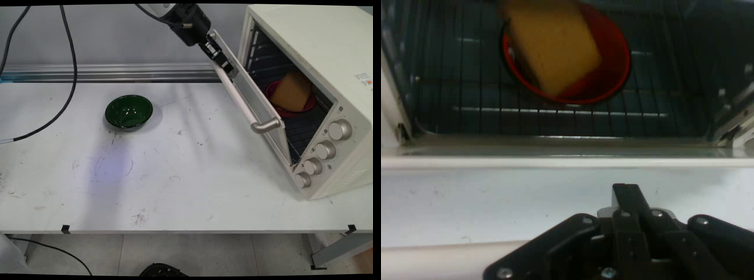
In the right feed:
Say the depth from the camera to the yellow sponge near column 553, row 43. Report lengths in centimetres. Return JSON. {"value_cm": 40.5}
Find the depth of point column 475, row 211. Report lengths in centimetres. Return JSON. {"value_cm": 42.7}
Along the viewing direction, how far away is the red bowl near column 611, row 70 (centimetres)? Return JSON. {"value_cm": 42.8}
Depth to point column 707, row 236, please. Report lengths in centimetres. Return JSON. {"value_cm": 13.1}
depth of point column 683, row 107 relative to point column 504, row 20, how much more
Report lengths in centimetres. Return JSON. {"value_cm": 13.1}
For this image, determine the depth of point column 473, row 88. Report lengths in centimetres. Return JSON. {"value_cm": 48.0}
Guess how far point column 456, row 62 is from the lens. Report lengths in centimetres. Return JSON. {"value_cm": 48.9}
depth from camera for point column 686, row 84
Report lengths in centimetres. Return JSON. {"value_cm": 51.9}
